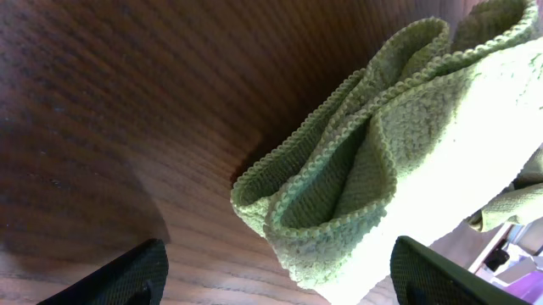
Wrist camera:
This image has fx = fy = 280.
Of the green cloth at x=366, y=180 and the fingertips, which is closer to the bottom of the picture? The fingertips
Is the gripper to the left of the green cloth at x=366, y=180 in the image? Yes
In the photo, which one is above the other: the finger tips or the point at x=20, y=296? The finger tips
